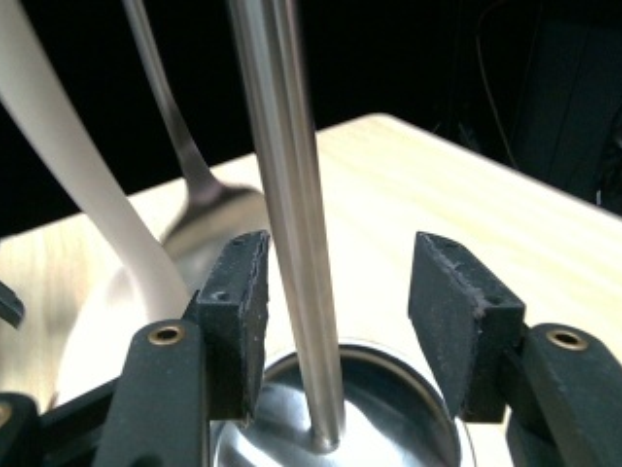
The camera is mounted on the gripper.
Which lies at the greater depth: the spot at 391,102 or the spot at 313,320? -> The farther one is the spot at 391,102.
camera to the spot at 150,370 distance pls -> Around 5.9 cm.
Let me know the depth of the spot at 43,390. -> The spot at 43,390 sits about 28.3 cm away.
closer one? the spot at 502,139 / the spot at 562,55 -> Should be the spot at 562,55.
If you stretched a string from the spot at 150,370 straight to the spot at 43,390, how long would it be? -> About 28.9 cm apart.
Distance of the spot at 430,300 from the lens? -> 9.0 cm from the camera.
